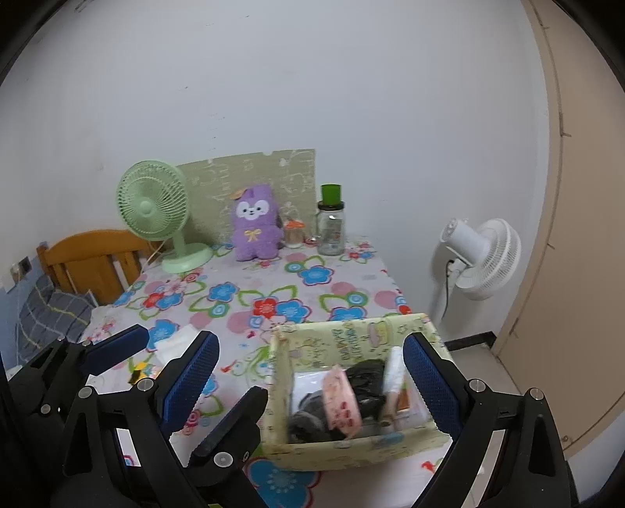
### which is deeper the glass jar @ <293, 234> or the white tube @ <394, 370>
It would be the glass jar.

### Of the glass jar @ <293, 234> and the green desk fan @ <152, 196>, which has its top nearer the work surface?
The glass jar is less tall.

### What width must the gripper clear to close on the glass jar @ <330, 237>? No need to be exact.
roughly 75 mm

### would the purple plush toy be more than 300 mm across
Nope.

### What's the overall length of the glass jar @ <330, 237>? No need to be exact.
It comes to about 137 mm.

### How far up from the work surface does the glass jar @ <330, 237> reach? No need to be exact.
It's 130 mm tall.

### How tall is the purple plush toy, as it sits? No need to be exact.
It stands 164 mm high.

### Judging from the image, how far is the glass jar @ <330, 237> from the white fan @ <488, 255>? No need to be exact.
Around 495 mm.

